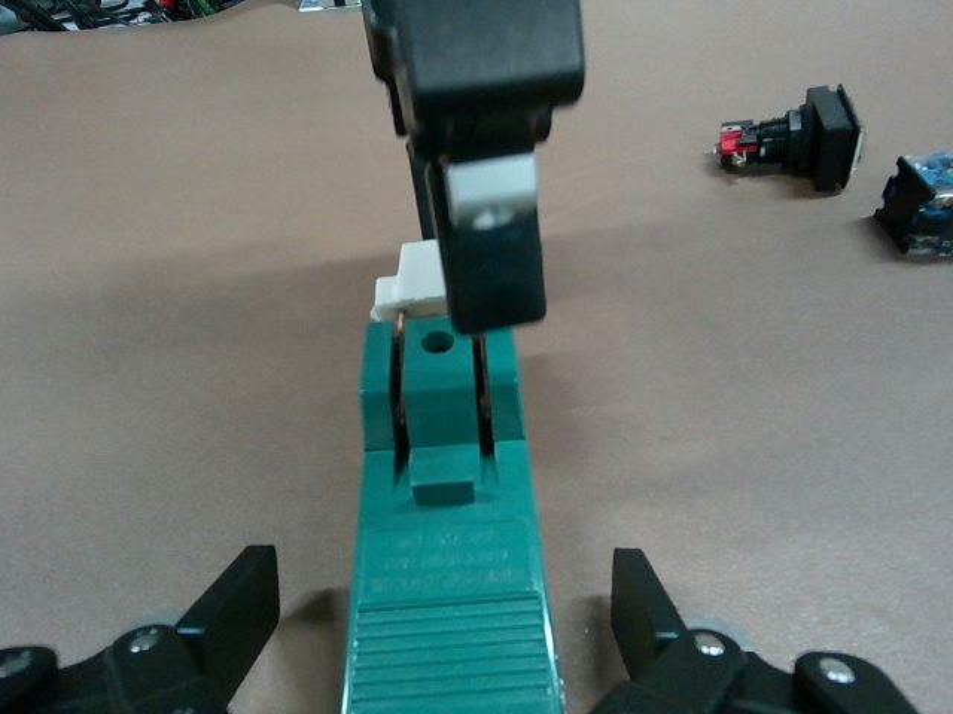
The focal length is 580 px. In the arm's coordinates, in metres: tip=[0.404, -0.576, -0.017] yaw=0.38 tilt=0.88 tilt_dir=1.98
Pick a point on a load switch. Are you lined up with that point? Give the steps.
Load switch: at (447, 595)
Going straight down, the gripper lands at: (444, 581)
Offset right in the image ≈ 0.005 m
Offset up in the image ≈ -0.020 m
Image right, in the arm's axes = (cos(yaw), sin(yaw)) = (cos(0.38), sin(0.38)) = (0.929, 0.371)
Image up, in the arm's axes = (-sin(yaw), cos(yaw)) = (-0.371, 0.929)
Move = offset right × image right + offset up × image up = 0.005 × (0.929, 0.371) + (-0.020) × (-0.371, 0.929) = (0.012, -0.017) m
New position = tip + move = (0.404, -0.576) + (0.012, -0.017) = (0.416, -0.593) m
Distance to move = √(0.012² + (-0.017)²) = 0.021 m
Lined up (within 0.02 m)? 0.021 ≥ 0.02, so no
